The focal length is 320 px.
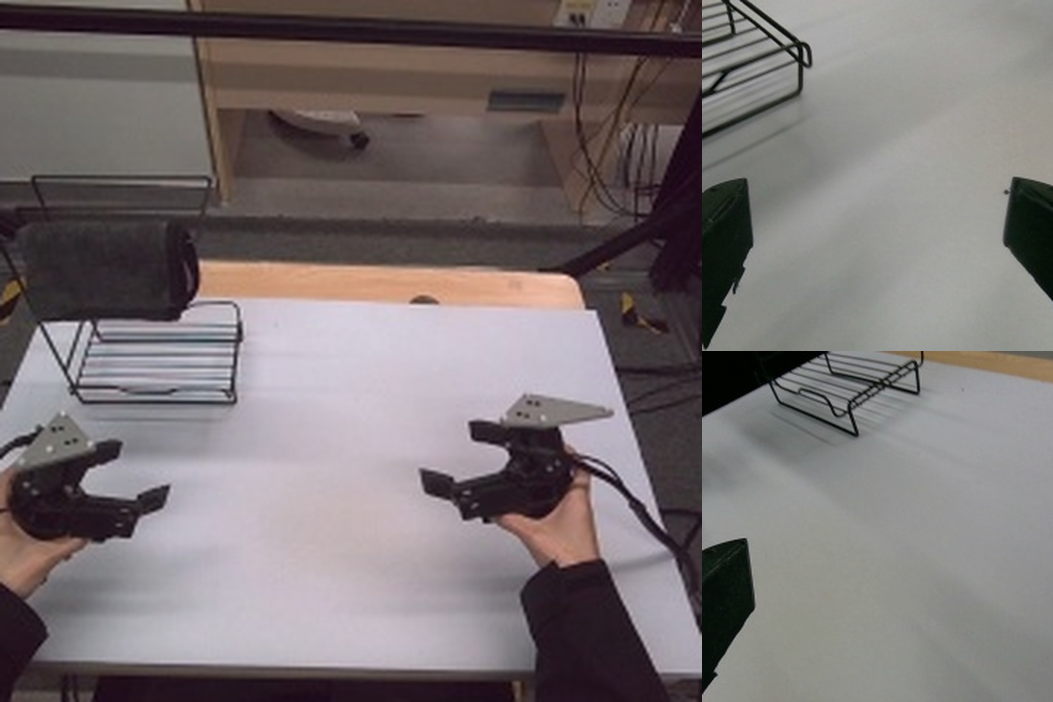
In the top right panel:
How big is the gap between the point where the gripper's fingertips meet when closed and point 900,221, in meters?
0.083

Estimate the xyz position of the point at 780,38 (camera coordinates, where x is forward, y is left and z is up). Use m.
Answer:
(0.293, 0.093, 0.131)

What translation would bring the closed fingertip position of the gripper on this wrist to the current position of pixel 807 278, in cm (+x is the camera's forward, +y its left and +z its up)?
(4.8, 3.4, -4.7)

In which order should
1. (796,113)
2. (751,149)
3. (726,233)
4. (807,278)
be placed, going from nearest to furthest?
1. (726,233)
2. (807,278)
3. (751,149)
4. (796,113)

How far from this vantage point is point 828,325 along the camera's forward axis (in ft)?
0.489

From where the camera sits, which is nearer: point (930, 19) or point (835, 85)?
point (835, 85)

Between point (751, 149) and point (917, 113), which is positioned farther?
point (917, 113)

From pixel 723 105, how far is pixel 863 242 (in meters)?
0.149

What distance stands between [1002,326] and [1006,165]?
0.112 metres

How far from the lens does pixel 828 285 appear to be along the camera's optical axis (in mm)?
161

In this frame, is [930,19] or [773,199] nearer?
[773,199]

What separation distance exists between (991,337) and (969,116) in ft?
0.535

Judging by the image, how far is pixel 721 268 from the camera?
7.2 cm

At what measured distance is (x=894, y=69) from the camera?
11.33 inches

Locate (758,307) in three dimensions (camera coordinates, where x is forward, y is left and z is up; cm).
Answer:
(14.8, 5.8, -6.4)

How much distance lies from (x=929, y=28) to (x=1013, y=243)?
1.000ft

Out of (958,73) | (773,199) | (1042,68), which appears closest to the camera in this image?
(773,199)

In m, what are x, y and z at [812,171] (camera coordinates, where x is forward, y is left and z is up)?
(0.203, 0.043, 0.002)

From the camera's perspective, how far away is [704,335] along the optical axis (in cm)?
6.5

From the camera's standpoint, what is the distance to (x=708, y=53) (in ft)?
0.866

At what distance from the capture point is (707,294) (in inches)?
2.58

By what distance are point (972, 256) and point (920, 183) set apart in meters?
0.055

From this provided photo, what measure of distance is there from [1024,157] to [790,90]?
0.608ft

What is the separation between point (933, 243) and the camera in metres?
0.186

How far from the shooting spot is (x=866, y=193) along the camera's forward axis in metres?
0.200

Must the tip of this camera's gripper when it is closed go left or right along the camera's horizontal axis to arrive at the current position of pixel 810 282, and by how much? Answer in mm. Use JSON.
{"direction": "left", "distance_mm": 32}

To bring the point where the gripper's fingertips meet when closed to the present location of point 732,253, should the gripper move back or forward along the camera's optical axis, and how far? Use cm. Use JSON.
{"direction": "back", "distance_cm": 3.6}
